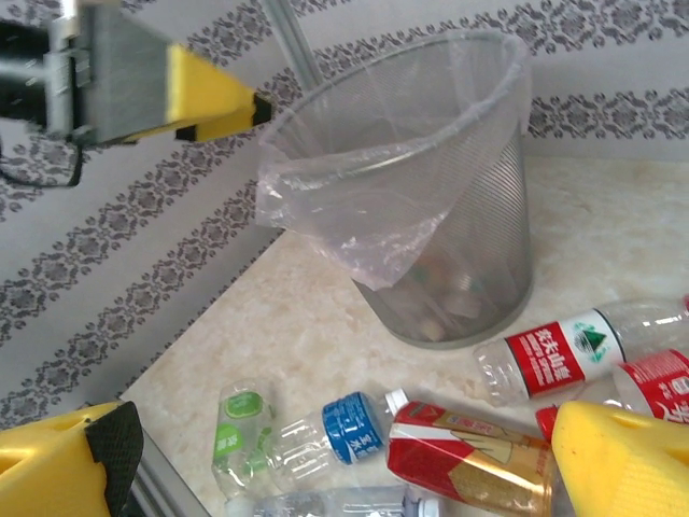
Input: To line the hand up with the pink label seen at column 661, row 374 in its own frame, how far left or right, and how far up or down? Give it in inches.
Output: 10.1 in right; 6.1 in down
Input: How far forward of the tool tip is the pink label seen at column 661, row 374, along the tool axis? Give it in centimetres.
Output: roughly 19.6 cm
